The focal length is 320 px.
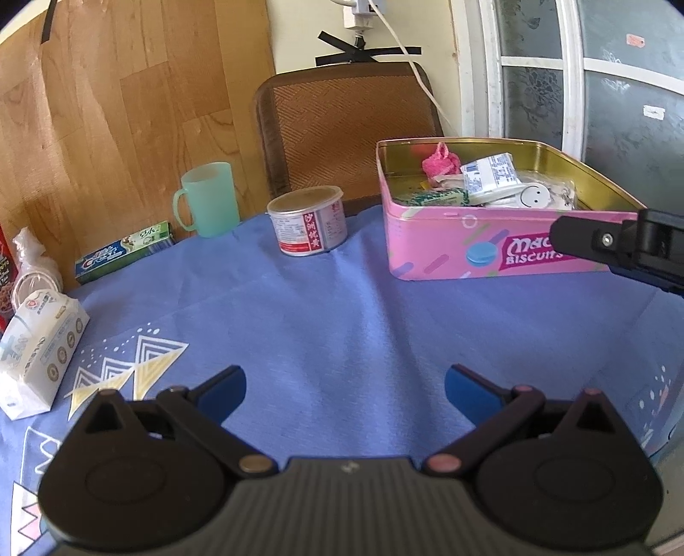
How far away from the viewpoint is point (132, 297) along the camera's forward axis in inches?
12.90

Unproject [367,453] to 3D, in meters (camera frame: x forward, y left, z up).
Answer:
(0.160, -0.009, -0.088)

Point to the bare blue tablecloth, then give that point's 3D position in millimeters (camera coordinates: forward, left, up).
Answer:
(342, 308), at (259, 7, -12)

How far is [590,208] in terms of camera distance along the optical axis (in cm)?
34.8

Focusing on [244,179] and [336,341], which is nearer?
[336,341]

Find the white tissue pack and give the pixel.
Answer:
(40, 343)

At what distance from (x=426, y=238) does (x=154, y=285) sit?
322 millimetres

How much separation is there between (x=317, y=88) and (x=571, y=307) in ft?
1.632

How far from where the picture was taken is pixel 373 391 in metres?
0.193

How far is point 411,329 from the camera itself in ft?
0.760

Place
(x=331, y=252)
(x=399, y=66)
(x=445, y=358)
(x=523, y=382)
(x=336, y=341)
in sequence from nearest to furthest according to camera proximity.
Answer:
(x=523, y=382) < (x=445, y=358) < (x=336, y=341) < (x=331, y=252) < (x=399, y=66)

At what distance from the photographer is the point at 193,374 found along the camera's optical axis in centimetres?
21.7

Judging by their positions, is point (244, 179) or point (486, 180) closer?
point (486, 180)

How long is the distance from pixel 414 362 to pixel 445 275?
0.099m

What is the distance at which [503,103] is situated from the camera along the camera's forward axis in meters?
0.554

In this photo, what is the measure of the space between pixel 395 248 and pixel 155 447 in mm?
240

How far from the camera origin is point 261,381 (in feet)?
0.681

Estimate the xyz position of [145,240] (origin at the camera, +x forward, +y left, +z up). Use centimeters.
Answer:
(42.9, 33.0, 8.6)

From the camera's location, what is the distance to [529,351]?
200mm
